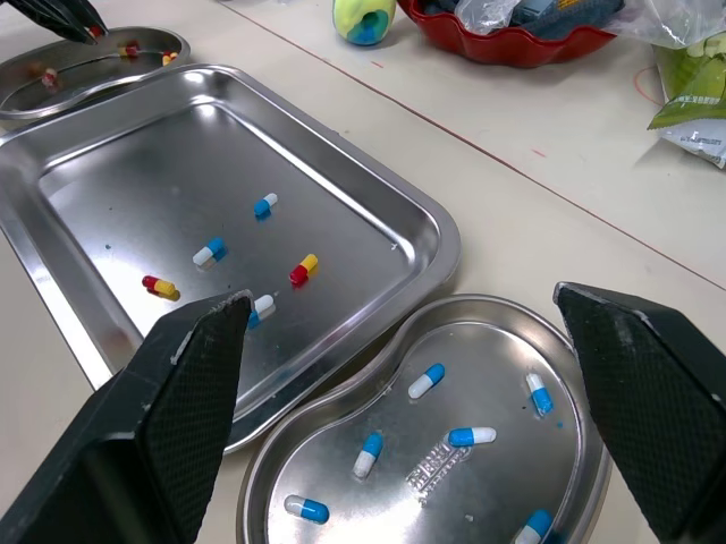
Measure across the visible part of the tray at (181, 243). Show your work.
Actual span ~ 21.4 cm
Opposite edges: (66, 338), (325, 128)
Apparent span = sqrt((325 - 66)**2 + (338 - 128)**2) = 333 px
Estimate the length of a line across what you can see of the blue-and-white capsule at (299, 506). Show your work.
Actual span ~ 1.9 cm
Opposite edges: (284, 501), (328, 516)
Apparent span = sqrt((328 - 284)**2 + (516 - 501)**2) = 46 px
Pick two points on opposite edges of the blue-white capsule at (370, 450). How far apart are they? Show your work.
Actual span ~ 2.1 cm
Opposite edges: (357, 476), (379, 434)
Apparent span = sqrt((379 - 357)**2 + (476 - 434)**2) = 47 px
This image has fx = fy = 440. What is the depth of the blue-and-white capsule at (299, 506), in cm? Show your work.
Depth = focal length * actual span / apparent span = 440 * 1.9 / 46 = 18.2 cm
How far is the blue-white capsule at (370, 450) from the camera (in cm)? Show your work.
Depth = focal length * actual span / apparent span = 440 * 2.1 / 47 = 19.7 cm
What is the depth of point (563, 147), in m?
0.346
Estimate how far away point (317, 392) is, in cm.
20.7
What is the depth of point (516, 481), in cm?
19.6
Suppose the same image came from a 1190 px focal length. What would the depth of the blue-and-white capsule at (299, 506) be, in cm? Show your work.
Depth = focal length * actual span / apparent span = 1190 * 1.9 / 46 = 49.2 cm
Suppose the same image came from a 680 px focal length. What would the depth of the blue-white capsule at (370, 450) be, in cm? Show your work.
Depth = focal length * actual span / apparent span = 680 * 2.1 / 47 = 30.4 cm
